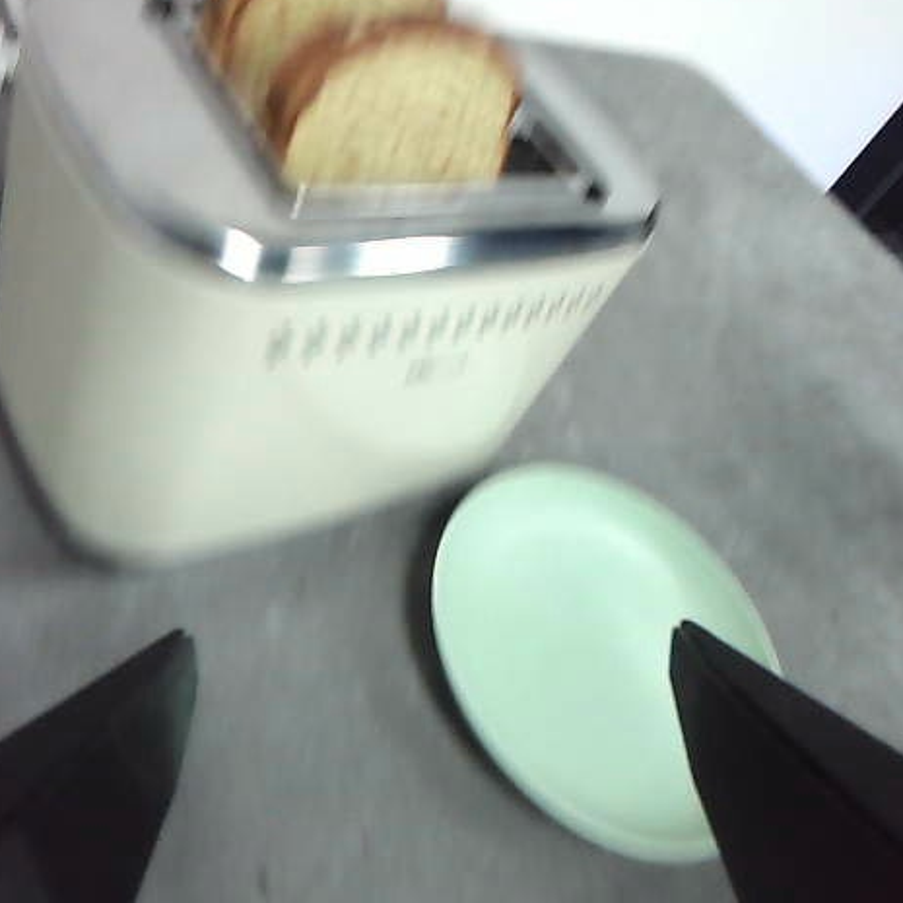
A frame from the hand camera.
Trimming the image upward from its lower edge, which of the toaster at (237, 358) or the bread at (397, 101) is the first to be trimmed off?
the toaster
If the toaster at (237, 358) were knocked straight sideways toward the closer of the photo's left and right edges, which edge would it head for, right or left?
left
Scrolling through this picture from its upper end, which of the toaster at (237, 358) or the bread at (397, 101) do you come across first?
the bread
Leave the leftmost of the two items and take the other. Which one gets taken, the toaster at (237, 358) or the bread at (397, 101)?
the bread
